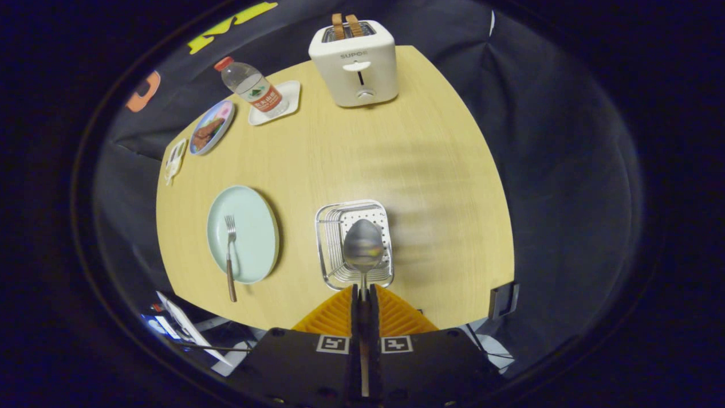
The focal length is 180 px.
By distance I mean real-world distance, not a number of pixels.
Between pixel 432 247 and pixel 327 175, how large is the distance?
0.21 meters

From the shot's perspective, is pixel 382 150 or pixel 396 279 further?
pixel 382 150

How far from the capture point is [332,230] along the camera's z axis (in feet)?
0.94

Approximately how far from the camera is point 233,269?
0.956 ft

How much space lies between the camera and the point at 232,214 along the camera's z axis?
1.024ft

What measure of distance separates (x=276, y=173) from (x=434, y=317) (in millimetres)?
409

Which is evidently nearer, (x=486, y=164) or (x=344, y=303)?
(x=344, y=303)

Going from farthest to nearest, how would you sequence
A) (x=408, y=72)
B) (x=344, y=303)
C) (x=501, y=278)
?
1. (x=408, y=72)
2. (x=501, y=278)
3. (x=344, y=303)

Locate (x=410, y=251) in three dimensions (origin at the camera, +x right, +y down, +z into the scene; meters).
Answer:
(0.071, 0.082, 0.261)

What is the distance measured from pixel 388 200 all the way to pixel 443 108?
9.54 inches

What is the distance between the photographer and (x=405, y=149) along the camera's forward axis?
11.39 inches

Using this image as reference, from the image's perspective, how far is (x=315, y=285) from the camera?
10.91 inches

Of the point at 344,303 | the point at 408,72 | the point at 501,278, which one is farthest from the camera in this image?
the point at 408,72

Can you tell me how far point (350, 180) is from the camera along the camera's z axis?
295 mm

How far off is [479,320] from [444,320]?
0.253 feet

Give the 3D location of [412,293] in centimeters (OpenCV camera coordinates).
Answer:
(7.7, 15.9, 24.8)

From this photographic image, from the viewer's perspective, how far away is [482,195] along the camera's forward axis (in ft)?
0.84

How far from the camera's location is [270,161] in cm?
32.4

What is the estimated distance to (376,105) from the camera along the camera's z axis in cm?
31.1

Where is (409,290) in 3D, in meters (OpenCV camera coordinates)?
(0.072, 0.153, 0.250)

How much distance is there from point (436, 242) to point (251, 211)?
33.1 centimetres

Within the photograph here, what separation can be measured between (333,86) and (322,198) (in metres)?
0.22
